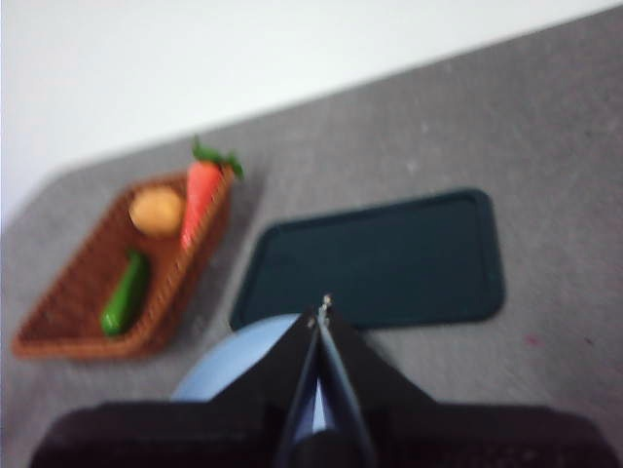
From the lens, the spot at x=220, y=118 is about 82.3 cm away.
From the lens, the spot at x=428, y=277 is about 40.8 cm away.
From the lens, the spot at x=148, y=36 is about 73.3 cm away.
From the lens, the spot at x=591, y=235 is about 38.0 cm away.
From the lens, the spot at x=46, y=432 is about 45.2 cm away.
